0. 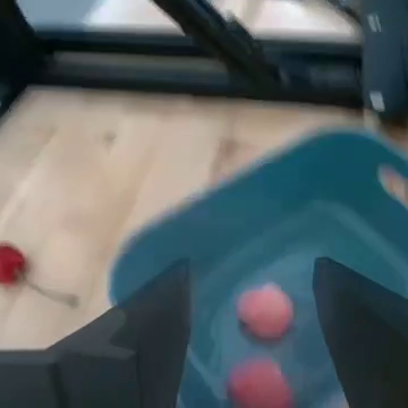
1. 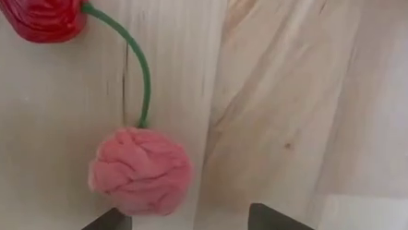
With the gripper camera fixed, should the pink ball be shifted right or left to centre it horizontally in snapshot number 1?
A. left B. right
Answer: B
